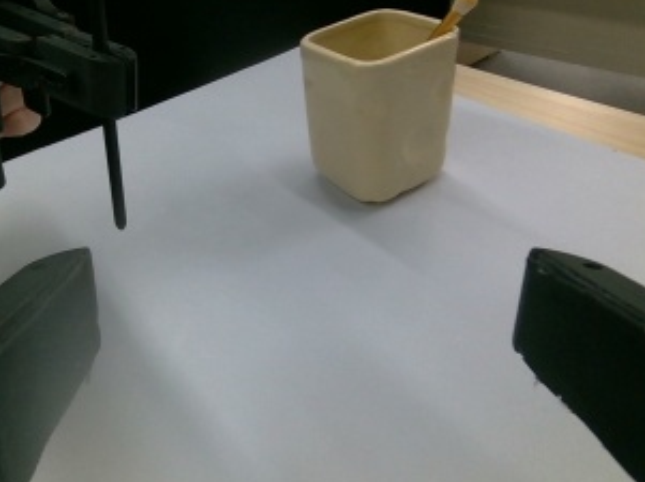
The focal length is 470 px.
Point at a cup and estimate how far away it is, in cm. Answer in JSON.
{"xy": [378, 71], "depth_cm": 27.1}
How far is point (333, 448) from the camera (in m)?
0.22
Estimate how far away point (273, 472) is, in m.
0.21
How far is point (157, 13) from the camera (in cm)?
77.1
